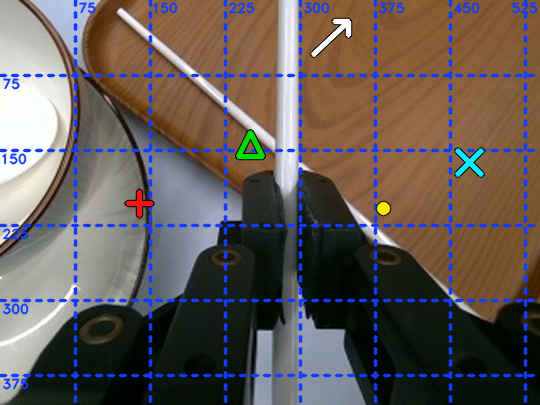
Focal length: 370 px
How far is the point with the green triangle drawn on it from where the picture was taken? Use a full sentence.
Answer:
Seen from the camera, the point with the green triangle drawn on it lies at a depth of 0.189 meters.
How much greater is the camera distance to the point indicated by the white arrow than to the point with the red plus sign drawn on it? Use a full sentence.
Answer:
Compared with the point with the red plus sign drawn on it, the point indicated by the white arrow is farther from the lens by 0.042 meters.
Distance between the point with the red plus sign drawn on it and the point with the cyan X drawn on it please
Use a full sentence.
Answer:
The actual distance between the point with the red plus sign drawn on it and the point with the cyan X drawn on it is close to 0.169 meters.
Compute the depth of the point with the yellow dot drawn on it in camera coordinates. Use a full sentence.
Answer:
The estimated depth of the point with the yellow dot drawn on it from the camera is 0.190 meters.
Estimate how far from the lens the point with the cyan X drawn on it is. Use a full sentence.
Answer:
Seen from the camera, the point with the cyan X drawn on it lies at a depth of 0.196 meters.
